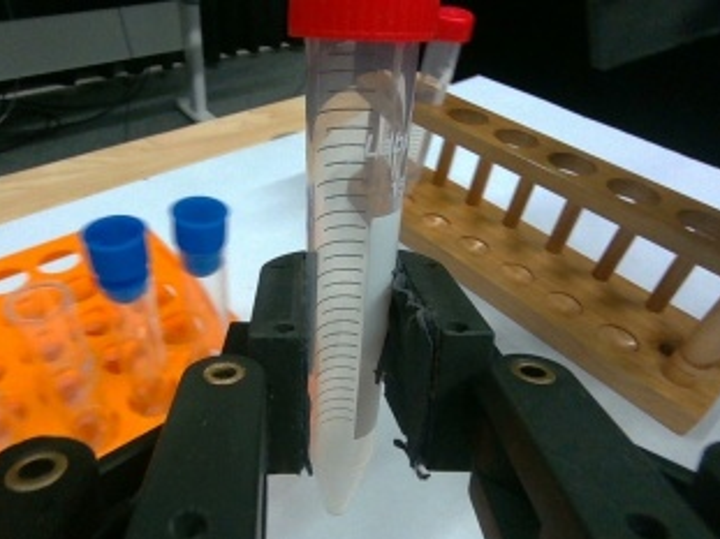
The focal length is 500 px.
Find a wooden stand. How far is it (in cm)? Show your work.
Pixel: (667, 359)
Opposite edges: (545, 340), (619, 170)
Apparent span = √((619 - 545)² + (340 - 170)²) = 185 px
Actual span ≈ 9.0 cm
Depth = focal length × actual span / apparent span = 500 × 9.0 / 185 = 24.3 cm
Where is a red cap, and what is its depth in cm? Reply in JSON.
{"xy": [360, 28], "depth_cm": 7.3}
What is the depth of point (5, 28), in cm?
135.4
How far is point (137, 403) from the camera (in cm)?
16.8
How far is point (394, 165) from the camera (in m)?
0.074
